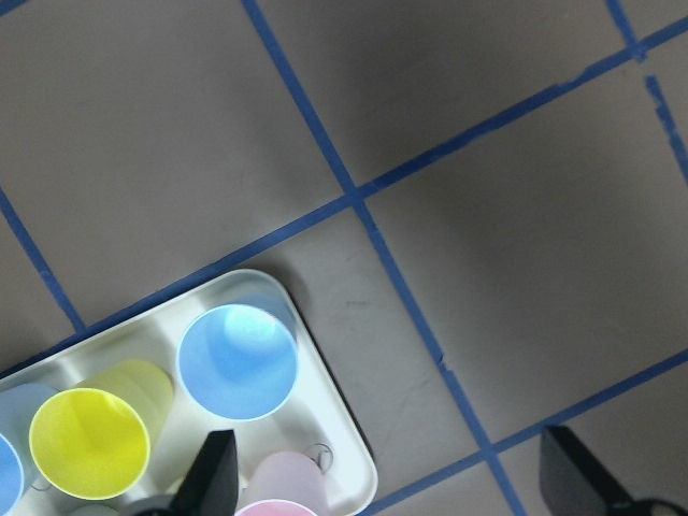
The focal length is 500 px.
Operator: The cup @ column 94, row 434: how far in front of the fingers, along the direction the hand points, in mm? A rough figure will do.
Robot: 184
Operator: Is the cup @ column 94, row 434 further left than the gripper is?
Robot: yes
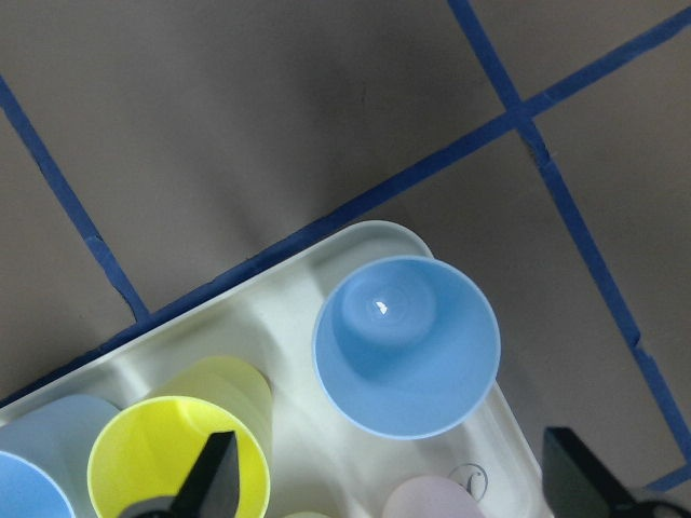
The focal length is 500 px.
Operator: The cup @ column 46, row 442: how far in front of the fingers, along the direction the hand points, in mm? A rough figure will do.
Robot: 62
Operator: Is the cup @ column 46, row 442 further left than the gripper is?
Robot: yes
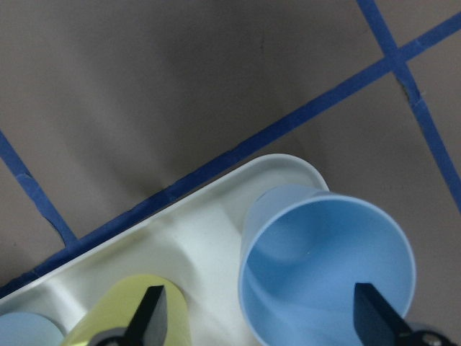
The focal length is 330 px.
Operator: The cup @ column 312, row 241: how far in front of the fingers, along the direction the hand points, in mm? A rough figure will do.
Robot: 63
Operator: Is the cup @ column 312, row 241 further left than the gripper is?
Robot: no
